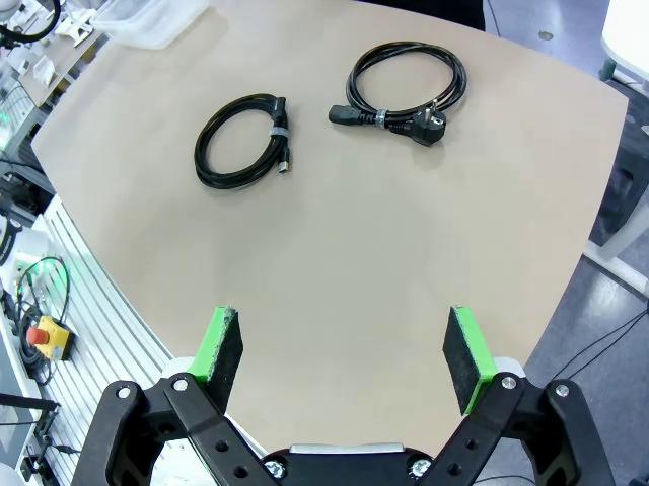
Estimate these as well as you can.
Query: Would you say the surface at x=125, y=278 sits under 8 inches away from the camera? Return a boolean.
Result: false
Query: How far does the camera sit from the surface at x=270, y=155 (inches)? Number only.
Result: 17.3
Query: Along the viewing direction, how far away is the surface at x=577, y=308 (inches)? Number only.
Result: 40.3
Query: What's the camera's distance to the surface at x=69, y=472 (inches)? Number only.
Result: 22.2
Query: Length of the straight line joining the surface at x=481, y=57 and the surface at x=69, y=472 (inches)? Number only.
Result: 43.4
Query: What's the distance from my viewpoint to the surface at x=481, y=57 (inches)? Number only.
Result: 16.3
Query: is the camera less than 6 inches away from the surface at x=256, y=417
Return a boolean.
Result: false
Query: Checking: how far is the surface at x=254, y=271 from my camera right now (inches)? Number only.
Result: 16.0
